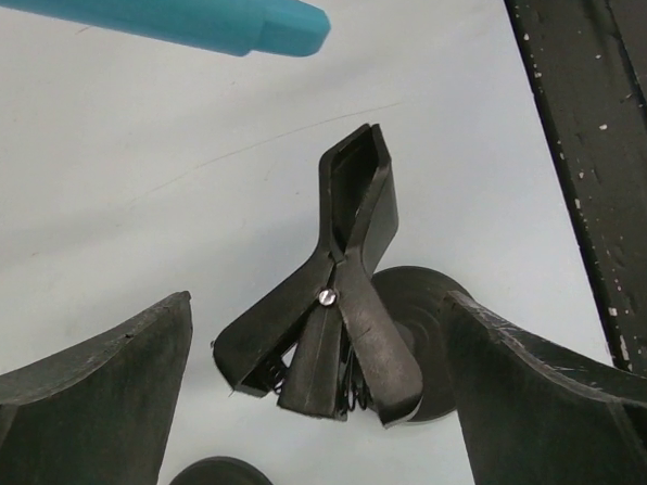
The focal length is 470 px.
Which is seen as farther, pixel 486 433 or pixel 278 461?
pixel 278 461

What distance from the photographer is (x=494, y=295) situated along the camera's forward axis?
0.331 m

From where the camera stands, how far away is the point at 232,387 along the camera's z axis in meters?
0.112

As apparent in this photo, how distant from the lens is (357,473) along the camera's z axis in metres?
0.333

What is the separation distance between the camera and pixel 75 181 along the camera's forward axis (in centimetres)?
45.1

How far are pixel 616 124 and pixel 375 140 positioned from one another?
0.934 feet

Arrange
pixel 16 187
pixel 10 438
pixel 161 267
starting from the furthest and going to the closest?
pixel 16 187
pixel 161 267
pixel 10 438

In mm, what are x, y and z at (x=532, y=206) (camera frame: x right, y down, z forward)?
(150, -26, 335)

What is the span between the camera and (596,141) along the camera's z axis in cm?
33.0

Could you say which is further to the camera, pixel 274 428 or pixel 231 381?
pixel 274 428

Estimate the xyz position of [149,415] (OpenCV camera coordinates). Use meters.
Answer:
(-0.042, 0.042, 0.111)

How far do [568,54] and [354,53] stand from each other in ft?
0.538

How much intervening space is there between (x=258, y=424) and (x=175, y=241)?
171mm

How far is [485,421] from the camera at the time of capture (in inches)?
4.31

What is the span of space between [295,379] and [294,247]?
27.0cm

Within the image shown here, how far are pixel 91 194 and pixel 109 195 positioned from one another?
0.81 inches

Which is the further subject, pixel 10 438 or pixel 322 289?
pixel 322 289

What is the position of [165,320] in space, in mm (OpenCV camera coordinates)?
(-42, 21, 123)

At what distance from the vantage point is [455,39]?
0.374 m

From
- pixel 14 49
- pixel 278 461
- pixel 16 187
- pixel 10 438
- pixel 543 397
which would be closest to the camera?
pixel 10 438

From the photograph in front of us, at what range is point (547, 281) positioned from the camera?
32.4 cm

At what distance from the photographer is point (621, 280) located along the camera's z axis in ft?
1.018

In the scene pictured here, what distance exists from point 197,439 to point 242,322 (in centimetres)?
30.0
